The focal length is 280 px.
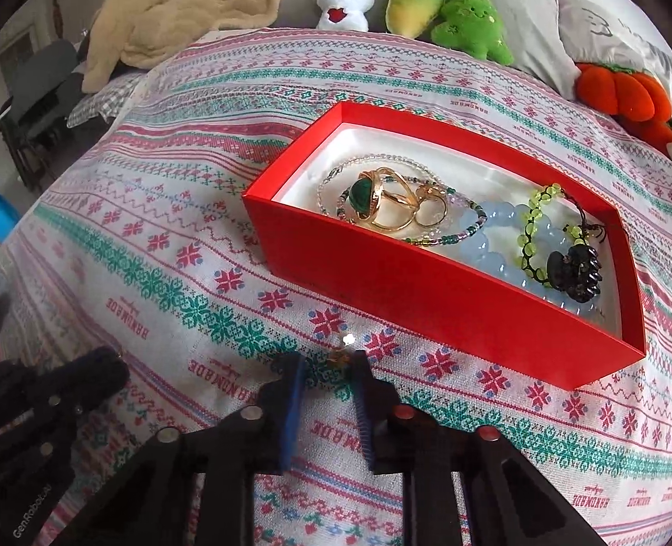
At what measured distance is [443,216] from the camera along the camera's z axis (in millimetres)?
116

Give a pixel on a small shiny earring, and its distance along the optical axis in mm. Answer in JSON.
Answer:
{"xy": [343, 353], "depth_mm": 118}

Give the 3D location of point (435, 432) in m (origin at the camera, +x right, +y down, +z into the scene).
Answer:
(0.028, 0.044, 0.066)

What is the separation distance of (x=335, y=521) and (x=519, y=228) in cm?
14.8

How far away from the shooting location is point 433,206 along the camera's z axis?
12.1 centimetres

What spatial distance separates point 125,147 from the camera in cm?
21.4

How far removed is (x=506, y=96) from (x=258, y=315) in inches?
13.73

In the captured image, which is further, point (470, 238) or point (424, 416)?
point (470, 238)

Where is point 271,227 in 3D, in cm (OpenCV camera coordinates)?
(-2.5, -1.8, 10.8)

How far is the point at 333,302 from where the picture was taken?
0.438ft

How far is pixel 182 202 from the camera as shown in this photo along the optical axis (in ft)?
0.520

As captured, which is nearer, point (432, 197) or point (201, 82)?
point (432, 197)

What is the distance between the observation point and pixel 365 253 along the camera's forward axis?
0.094 m

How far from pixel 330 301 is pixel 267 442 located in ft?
0.256

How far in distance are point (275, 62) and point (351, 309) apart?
36.7 centimetres

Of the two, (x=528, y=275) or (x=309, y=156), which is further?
(x=309, y=156)

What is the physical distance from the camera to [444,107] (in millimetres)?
231

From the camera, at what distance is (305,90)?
0.762 ft
